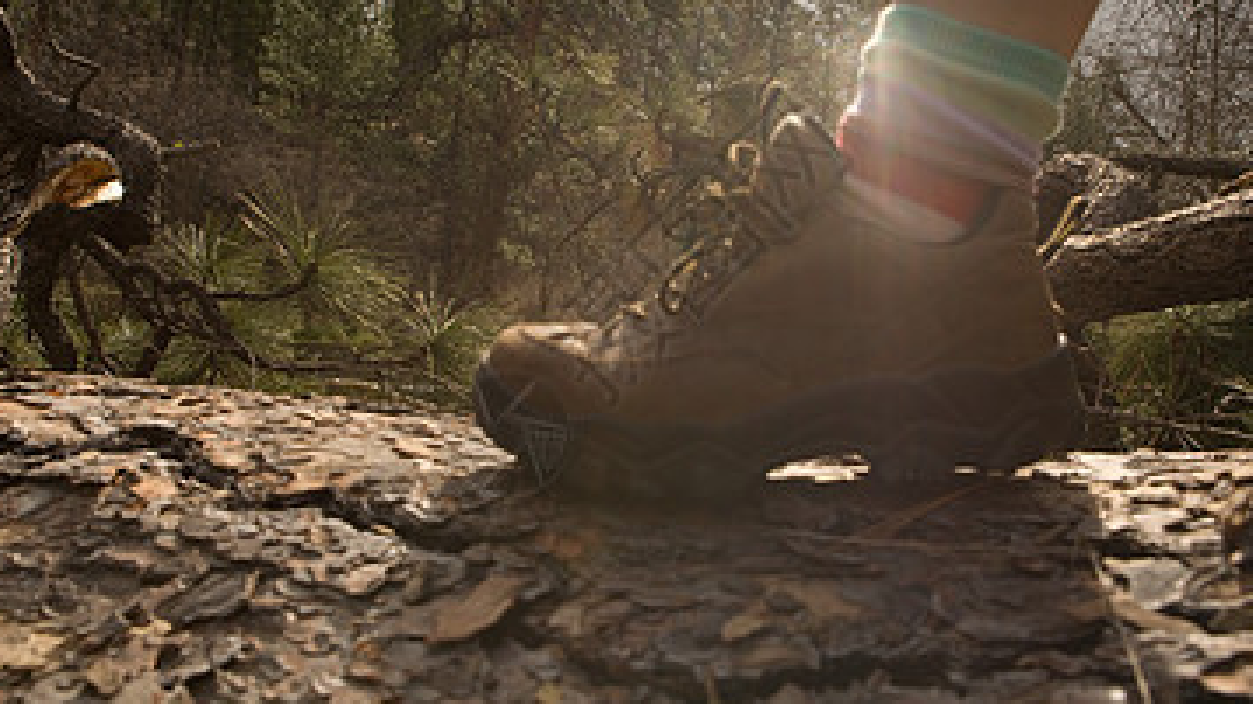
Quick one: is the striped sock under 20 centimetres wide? yes
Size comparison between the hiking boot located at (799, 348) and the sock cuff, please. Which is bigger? the hiking boot
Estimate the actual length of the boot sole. approx. 28.0 centimetres
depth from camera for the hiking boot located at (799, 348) approx. 49.7 centimetres
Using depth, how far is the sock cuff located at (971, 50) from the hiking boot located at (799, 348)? approx. 16.1 centimetres
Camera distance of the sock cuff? approx. 46.3 centimetres
